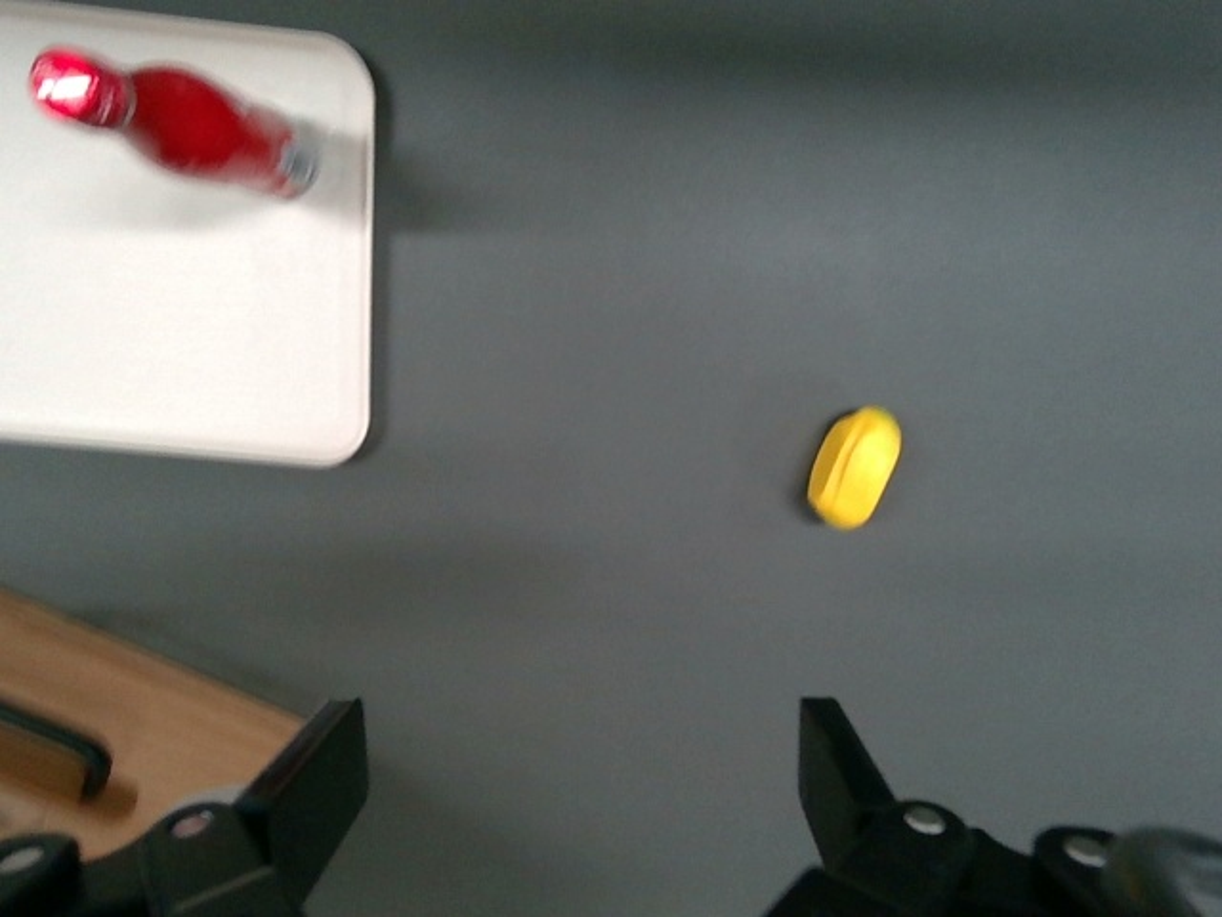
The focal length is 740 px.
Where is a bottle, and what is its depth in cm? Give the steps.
Location: (180, 119)
Edges: (154, 161), (195, 74)
Size in pixels = √((195 − 154)² + (161 − 74)²) = 96 px
Real size ≈ 4.5 cm
Distance = focal length × real size / size in pixels = 740 × 4.5 / 96 = 34.7 cm
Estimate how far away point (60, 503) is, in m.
0.506
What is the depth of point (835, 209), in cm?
47.0
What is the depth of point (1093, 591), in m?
0.541
